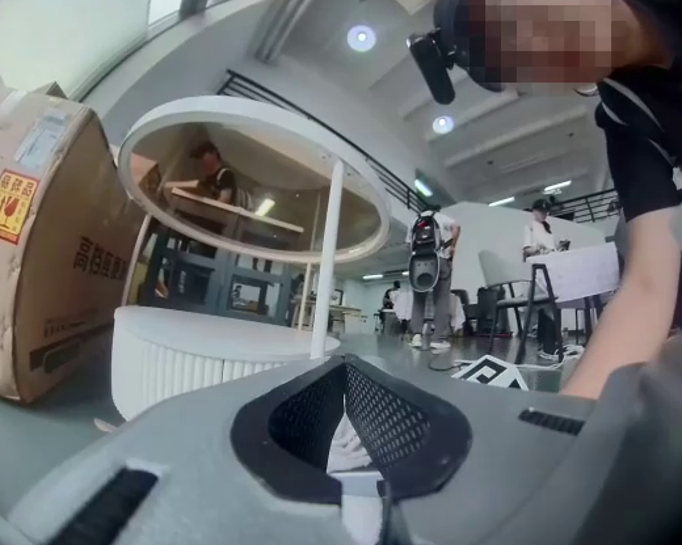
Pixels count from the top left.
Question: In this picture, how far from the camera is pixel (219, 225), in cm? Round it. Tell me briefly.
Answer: Measured from the camera, pixel (219, 225) is 50 centimeters away.

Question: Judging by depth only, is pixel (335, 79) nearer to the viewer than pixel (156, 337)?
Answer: No.

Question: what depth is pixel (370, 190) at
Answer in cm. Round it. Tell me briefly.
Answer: The range from the camera to pixel (370, 190) is 26 centimeters.

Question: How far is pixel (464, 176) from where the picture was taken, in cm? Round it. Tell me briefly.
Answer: In camera coordinates, pixel (464, 176) has a depth of 657 centimeters.

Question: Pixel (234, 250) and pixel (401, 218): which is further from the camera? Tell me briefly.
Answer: Of pixel (234, 250) and pixel (401, 218), the more remote from the camera is pixel (401, 218).

